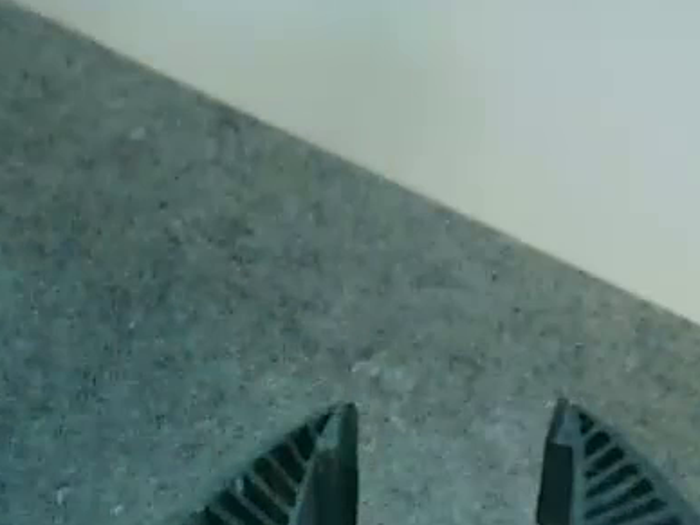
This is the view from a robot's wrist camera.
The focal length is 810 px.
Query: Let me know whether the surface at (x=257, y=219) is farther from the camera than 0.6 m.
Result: no
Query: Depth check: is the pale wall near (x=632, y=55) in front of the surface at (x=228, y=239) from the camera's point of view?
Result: yes
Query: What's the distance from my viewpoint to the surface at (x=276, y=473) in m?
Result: 0.111
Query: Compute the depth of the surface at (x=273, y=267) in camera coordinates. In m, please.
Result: 0.341
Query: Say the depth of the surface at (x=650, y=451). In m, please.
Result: 0.309
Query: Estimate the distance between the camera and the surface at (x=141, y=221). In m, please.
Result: 0.348
